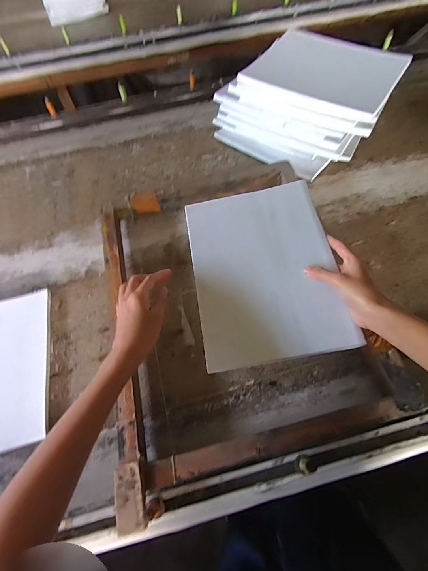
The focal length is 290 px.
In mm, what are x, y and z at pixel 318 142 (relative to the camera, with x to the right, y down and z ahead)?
(212, -290, 586)

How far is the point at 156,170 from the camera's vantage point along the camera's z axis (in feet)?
2.267

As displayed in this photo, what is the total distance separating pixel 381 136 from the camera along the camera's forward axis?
697mm

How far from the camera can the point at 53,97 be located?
107.7cm

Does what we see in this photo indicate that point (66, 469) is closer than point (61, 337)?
Yes

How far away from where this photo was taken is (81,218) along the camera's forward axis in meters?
0.632

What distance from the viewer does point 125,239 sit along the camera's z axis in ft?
1.927

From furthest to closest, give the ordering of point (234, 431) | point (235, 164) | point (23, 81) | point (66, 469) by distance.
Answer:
point (23, 81), point (235, 164), point (234, 431), point (66, 469)

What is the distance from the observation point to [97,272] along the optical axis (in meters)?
0.559

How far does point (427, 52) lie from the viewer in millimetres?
872

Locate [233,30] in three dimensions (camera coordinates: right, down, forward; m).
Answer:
(0.070, -0.913, 1.035)

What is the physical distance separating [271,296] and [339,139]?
36.5 centimetres

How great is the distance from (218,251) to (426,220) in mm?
447

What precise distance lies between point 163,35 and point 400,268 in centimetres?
106.2

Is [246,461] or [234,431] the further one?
[234,431]

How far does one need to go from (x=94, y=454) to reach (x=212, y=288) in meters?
0.291

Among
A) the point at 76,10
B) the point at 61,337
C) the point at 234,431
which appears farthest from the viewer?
the point at 76,10

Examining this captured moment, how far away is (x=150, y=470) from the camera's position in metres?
0.355

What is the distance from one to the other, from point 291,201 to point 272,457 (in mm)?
370

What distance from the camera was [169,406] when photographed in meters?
0.432

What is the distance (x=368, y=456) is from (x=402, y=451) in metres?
0.044

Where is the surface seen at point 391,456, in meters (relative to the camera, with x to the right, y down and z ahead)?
(0.226, 0.218, 0.368)
